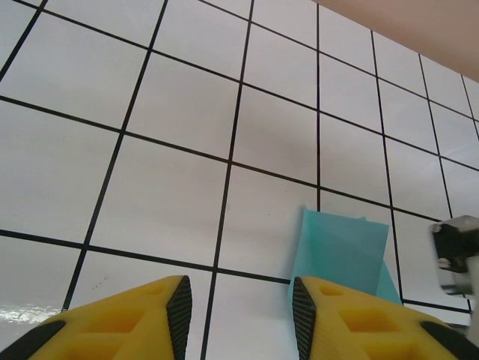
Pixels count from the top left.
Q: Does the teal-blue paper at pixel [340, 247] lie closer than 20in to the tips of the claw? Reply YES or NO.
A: YES
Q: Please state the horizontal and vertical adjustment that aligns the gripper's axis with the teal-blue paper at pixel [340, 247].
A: 3.7in right / 4.3in down
